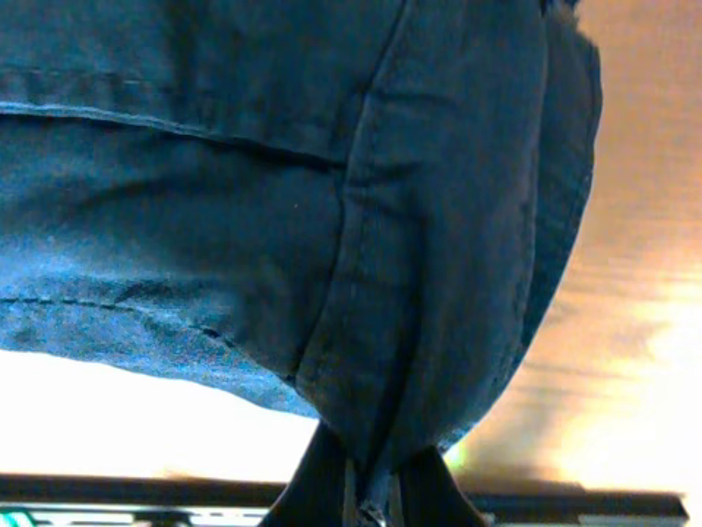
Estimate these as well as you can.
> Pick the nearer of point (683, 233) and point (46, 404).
point (683, 233)
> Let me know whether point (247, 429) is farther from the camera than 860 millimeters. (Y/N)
N
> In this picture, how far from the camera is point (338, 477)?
around 68 millimeters
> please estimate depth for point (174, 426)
around 353 millimeters
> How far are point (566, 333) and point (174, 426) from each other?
around 283 millimeters
